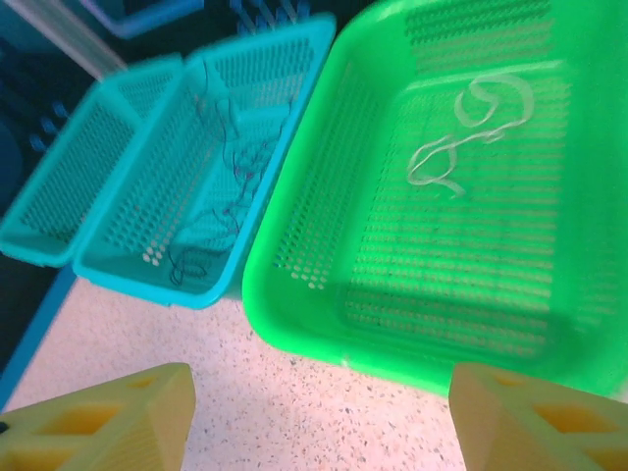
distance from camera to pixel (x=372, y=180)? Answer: ~42.1 cm
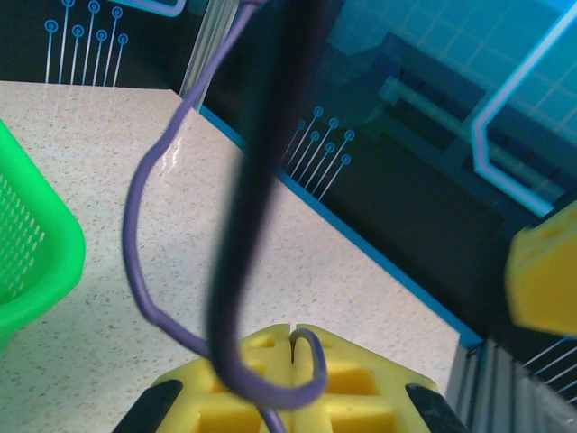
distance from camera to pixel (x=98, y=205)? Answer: ~39.3 cm
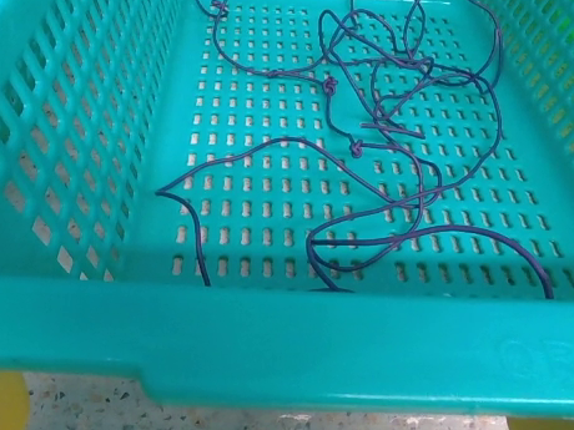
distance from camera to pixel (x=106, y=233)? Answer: ~17.1 cm
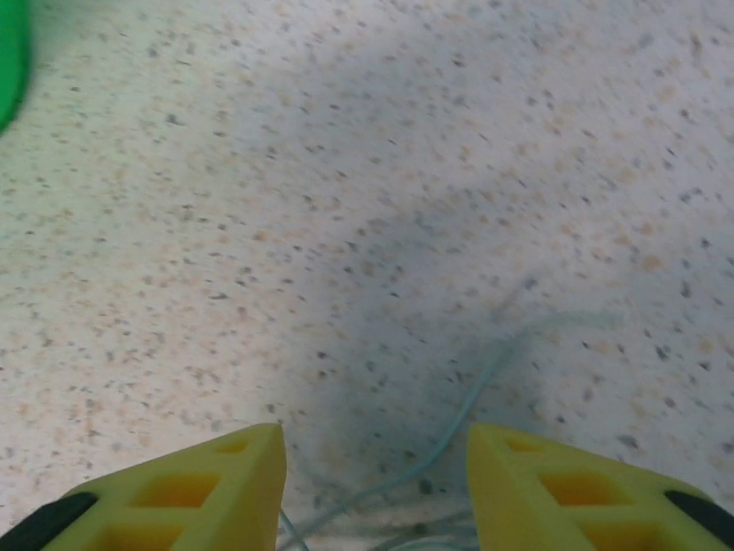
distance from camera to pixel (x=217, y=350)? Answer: ~13.4 cm
